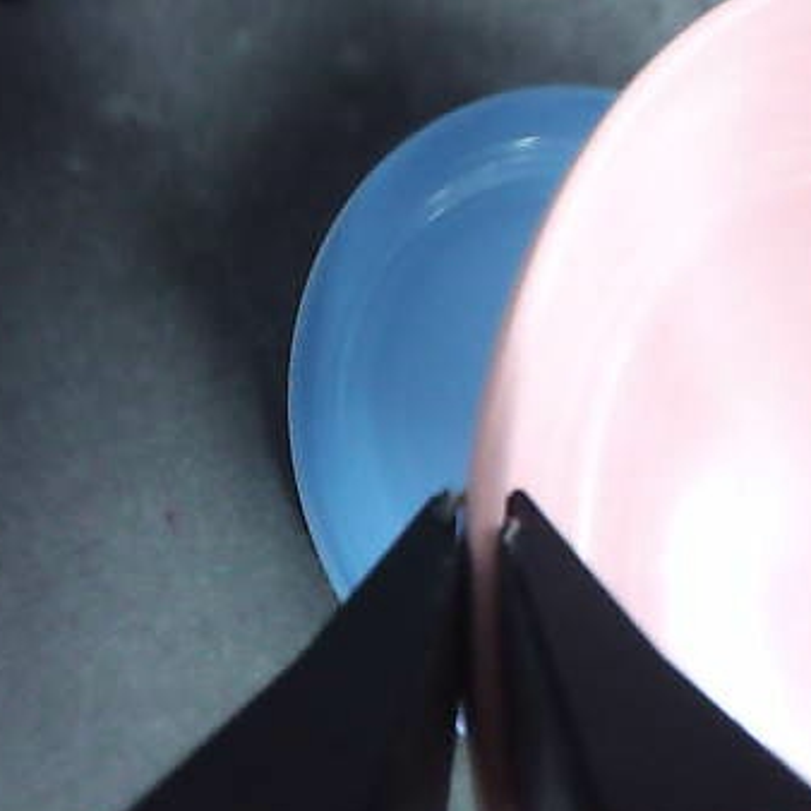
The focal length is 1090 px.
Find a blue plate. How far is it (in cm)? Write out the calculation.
Location: (411, 277)
Edges: (319, 554), (495, 97)
Size in pixels = sqrt((495 - 319)**2 + (554 - 97)**2) = 490 px
Actual size ~ 13.9 cm
Distance from the camera = focal length * actual size / size in pixels = 1090 * 13.9 / 490 = 30.9 cm
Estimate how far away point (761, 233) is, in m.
0.16
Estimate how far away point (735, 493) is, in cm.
14.6
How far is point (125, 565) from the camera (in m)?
0.28
